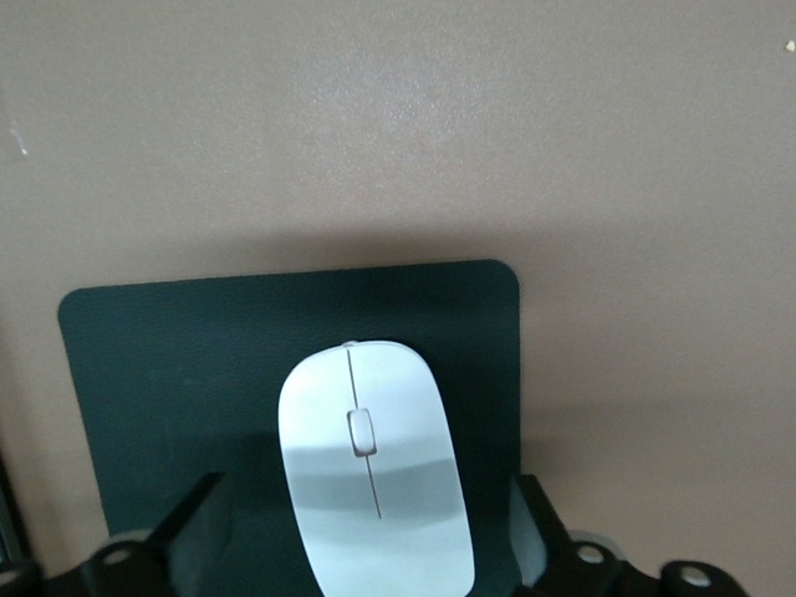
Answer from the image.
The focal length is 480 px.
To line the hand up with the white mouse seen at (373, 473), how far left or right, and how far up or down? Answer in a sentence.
To center the white mouse seen at (373, 473) on the tool axis, the gripper moves 0.1 cm to the right and 0.5 cm up.

